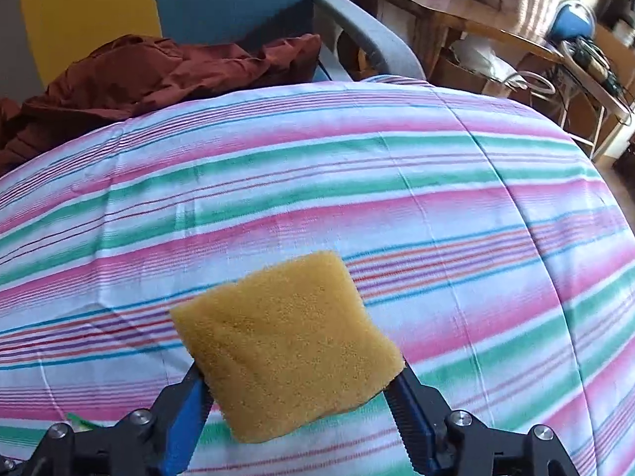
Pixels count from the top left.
Jaw opening for the yellow sponge? Round it. Tell me briefly. Width-wise, the yellow sponge comes in at 2 in.
Find the distance between the yellow sponge near (289, 345) and the dark red garment near (143, 77). Round it. Answer in a sentence. The segment joining the yellow sponge and the dark red garment has a length of 16 in.
